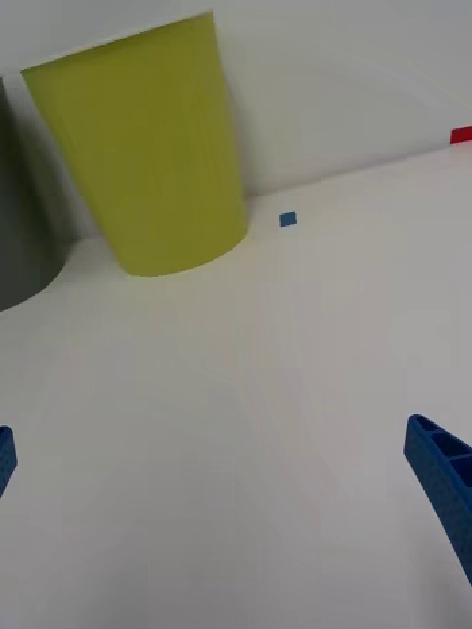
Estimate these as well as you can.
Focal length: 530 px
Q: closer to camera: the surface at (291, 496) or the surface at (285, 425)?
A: The surface at (291, 496)
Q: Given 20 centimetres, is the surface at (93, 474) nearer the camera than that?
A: No
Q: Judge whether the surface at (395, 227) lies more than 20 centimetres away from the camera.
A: Yes
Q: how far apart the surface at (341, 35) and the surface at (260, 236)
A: ~24.8 centimetres
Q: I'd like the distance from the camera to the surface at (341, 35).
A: ~58.1 centimetres
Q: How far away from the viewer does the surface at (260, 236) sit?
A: ~57.1 centimetres
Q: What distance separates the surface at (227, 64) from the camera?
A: ~59.4 centimetres
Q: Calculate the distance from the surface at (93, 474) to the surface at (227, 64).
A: ~47.6 centimetres
